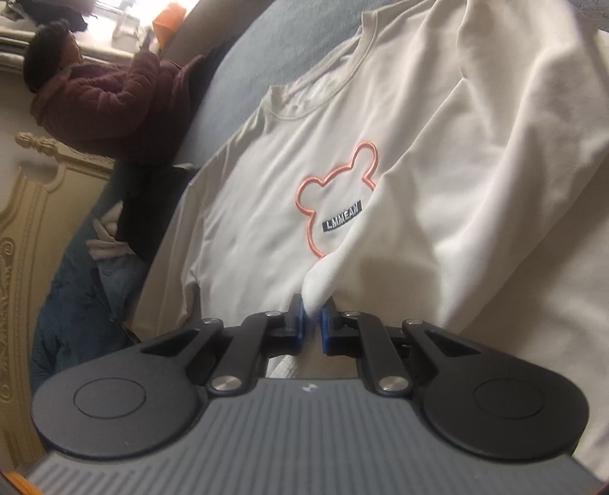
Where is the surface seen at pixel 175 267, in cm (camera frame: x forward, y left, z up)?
(46.6, 24.3, -5.3)

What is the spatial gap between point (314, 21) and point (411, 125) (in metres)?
0.32

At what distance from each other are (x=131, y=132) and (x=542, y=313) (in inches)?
36.13

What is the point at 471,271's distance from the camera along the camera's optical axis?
14.0cm

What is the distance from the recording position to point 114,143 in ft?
2.20

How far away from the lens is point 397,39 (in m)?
0.23

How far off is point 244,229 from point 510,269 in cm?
30.2

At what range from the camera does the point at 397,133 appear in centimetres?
21.4

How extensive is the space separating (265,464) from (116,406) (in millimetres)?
35

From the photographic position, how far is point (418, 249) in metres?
0.15

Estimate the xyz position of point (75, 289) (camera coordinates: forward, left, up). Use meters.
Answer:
(0.683, 0.773, -0.172)

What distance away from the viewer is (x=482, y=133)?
0.530 ft

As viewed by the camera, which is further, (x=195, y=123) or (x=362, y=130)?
(x=195, y=123)

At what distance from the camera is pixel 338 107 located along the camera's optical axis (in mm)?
277

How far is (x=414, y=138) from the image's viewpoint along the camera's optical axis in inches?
8.00

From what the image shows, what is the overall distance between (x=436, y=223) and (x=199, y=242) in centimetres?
38.5

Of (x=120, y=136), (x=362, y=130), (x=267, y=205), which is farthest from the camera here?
(x=120, y=136)

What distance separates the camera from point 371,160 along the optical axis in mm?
230

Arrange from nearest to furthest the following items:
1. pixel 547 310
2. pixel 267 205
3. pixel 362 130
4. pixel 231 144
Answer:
pixel 547 310, pixel 362 130, pixel 267 205, pixel 231 144

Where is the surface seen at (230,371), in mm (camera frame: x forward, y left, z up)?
(60, 19, -32)

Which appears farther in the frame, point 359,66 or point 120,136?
point 120,136

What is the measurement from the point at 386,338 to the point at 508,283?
4.67 inches

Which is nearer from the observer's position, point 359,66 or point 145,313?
point 359,66
